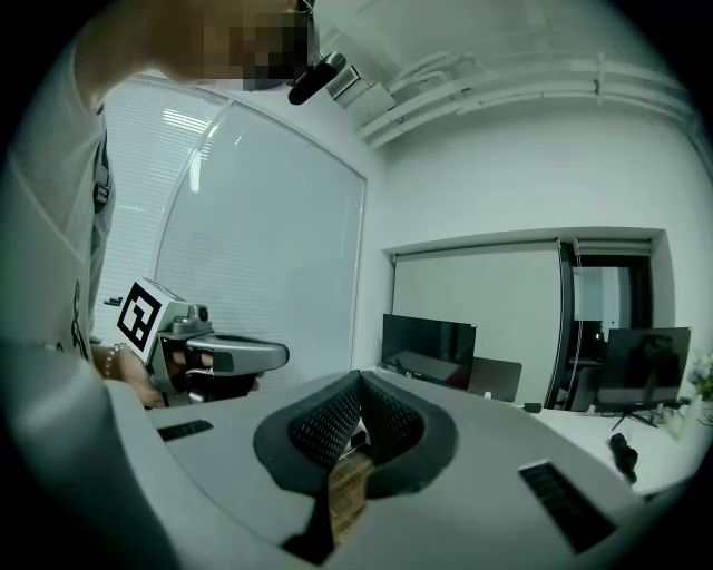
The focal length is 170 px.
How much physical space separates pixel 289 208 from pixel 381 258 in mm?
901

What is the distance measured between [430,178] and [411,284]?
3.175 feet

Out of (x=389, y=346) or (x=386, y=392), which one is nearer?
(x=386, y=392)

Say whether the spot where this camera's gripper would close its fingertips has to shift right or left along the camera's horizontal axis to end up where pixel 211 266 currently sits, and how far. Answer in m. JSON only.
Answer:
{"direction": "left", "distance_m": 0.697}

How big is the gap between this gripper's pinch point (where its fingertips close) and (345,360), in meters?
1.286

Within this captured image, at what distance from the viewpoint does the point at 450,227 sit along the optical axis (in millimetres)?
1110

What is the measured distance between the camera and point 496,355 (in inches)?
35.65

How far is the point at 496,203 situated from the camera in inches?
34.99

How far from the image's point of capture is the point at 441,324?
2.956 feet

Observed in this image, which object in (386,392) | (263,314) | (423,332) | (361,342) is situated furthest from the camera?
(361,342)

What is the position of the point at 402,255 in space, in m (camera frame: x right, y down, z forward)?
(0.428, -0.279, 1.547)

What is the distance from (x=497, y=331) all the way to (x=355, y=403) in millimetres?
1298

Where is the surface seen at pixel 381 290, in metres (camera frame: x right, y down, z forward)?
(0.219, 0.048, 1.521)

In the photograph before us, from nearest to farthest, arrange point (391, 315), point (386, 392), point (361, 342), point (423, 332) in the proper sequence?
point (386, 392) → point (423, 332) → point (391, 315) → point (361, 342)

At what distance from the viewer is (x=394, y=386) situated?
3.28 inches

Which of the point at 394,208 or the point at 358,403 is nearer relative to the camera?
the point at 358,403

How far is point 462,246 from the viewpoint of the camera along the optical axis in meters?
1.171

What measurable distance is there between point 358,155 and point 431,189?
2.411 ft

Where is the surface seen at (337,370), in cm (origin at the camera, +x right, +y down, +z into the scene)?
(-15.9, 65.8, 120.0)

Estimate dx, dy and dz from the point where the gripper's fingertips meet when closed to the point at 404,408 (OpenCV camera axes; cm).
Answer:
(2.8, 0.3, -4.2)

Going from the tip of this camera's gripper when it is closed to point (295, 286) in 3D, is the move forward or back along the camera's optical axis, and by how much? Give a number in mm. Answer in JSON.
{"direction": "forward", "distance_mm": 872}

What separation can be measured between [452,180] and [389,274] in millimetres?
998

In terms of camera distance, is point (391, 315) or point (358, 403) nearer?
point (358, 403)

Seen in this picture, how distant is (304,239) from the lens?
101.6 centimetres

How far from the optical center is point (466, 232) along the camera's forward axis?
1.026m

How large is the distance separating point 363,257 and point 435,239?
58.3 cm

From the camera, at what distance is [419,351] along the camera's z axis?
100.8cm
